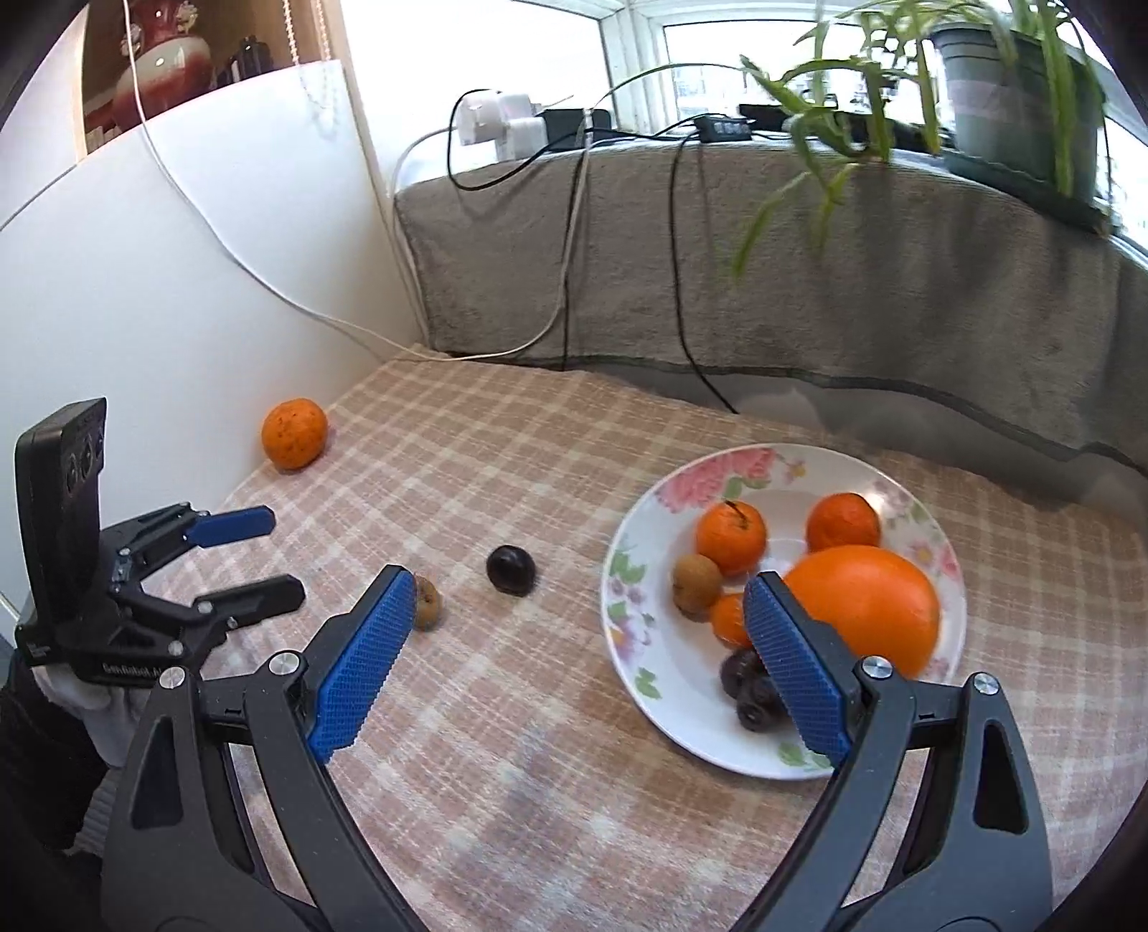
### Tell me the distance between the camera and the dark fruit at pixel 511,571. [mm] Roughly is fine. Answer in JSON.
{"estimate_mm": 226}

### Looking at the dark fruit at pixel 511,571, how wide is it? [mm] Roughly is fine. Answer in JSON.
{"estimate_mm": 27}

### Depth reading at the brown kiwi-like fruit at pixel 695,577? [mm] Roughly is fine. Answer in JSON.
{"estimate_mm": 190}

